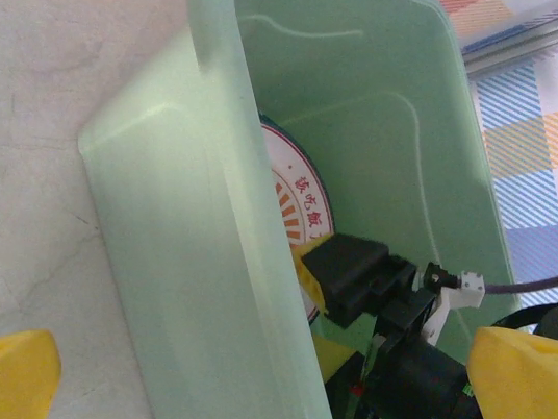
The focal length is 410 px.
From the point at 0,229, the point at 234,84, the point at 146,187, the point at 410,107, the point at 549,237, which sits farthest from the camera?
the point at 549,237

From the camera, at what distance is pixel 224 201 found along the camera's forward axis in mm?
165

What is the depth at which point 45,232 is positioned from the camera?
0.26 m

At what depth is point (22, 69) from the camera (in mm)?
262

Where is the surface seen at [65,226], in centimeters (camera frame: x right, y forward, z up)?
(-14.6, 27.1, -1.2)

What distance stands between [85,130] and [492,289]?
321mm

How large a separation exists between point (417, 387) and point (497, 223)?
0.487 feet

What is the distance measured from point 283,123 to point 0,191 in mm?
258

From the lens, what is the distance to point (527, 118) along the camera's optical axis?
0.68 m

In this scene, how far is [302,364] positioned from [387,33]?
9.94 inches

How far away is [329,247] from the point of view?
27.2 cm

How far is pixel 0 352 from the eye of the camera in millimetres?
75

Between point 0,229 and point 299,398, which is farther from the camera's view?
point 0,229

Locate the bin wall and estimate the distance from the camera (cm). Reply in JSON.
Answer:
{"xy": [194, 257], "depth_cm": 19.7}

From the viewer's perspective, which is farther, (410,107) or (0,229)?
(410,107)

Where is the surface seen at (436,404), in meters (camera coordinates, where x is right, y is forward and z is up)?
(0.089, 0.238, -0.111)

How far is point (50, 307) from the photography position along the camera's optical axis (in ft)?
0.85

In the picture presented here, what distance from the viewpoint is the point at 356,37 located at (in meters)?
0.29
